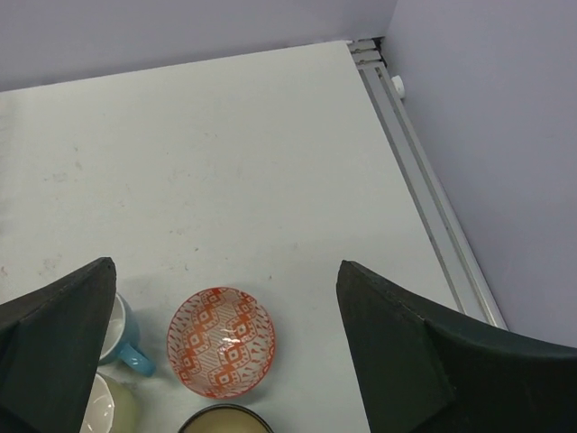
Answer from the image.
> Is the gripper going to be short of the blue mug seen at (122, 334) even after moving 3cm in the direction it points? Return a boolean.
True
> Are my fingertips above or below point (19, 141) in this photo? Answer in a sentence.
In the photo, the fingertips are below point (19, 141).
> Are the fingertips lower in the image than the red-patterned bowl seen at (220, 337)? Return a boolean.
False.
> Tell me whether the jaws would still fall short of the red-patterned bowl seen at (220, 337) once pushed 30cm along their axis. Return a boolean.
False
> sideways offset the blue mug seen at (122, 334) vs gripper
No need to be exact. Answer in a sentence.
My estimate is 10cm left.
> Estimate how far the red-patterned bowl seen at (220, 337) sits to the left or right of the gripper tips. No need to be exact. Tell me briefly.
Estimate: 1cm left.
